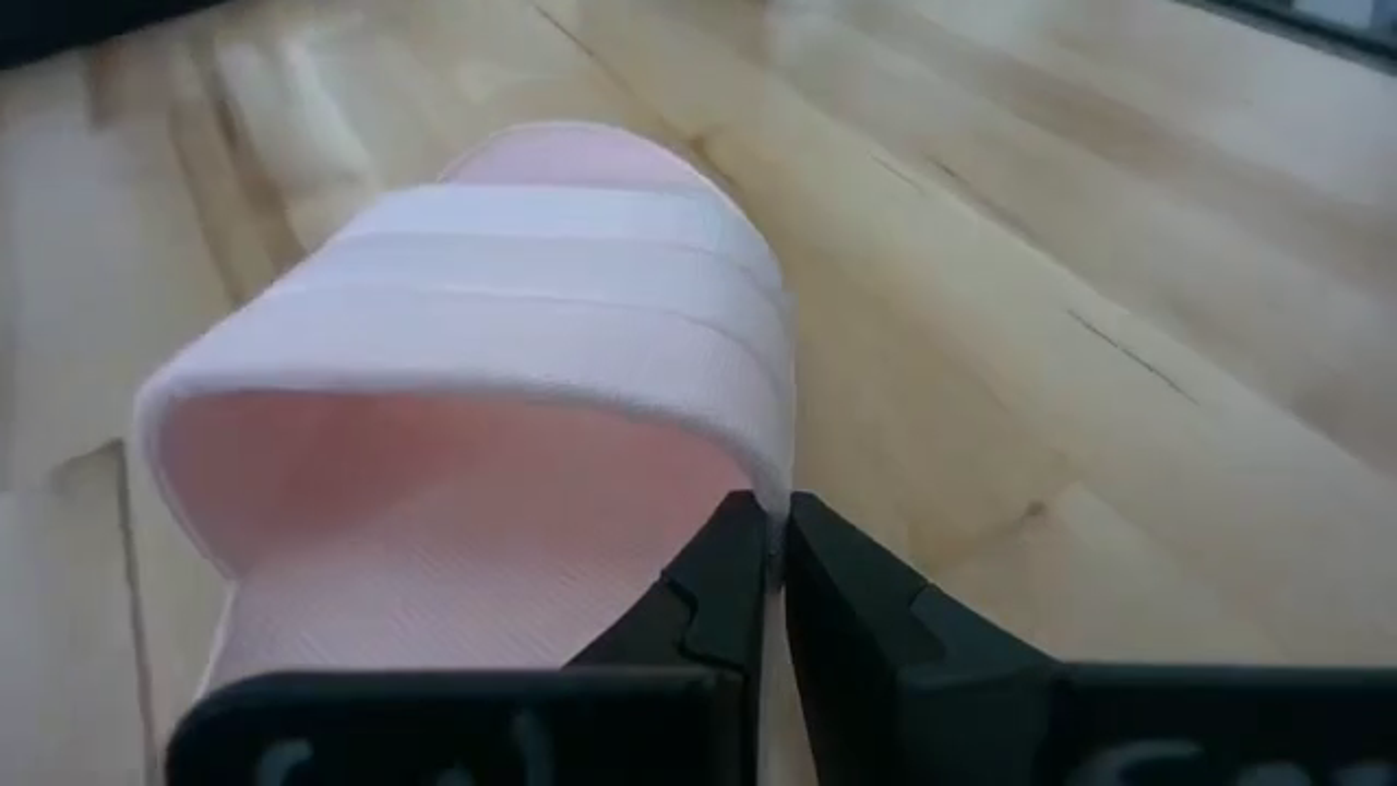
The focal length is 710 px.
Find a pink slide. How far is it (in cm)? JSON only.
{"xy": [463, 426], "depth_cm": 14.4}
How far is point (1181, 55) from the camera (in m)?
0.234
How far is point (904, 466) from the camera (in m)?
0.149
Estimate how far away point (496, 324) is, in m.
0.104
